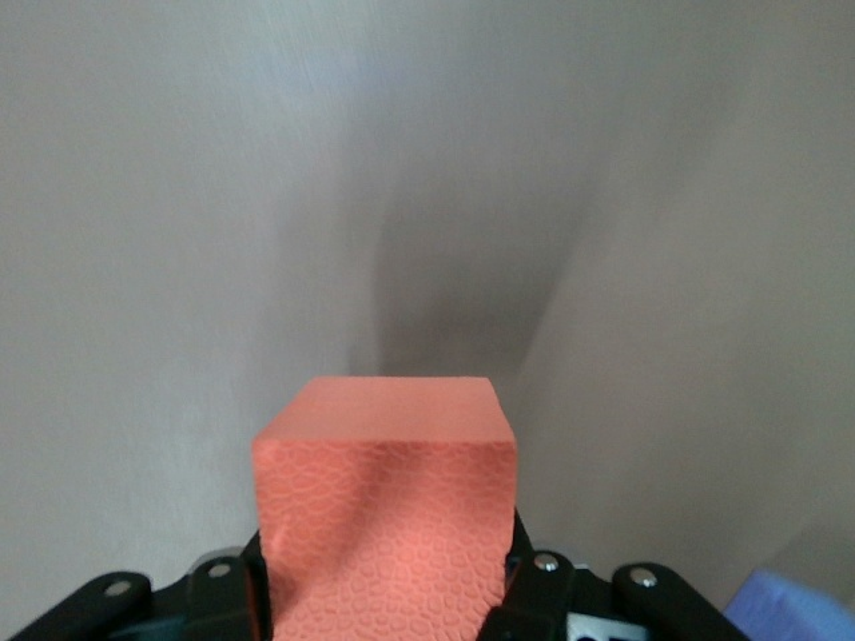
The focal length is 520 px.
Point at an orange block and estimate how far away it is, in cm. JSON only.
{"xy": [388, 474], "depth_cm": 11.2}
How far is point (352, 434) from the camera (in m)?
0.115
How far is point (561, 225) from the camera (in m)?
0.217
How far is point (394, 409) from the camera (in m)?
0.135
